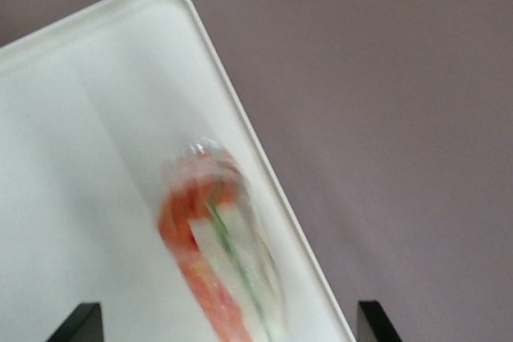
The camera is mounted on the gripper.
Query: How far left/right, up/down and in/out from the fingertips is the tray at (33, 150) in cm? Roughly is fine. Spell it out.
Result: left seventeen centimetres; up four centimetres; forward eighteen centimetres
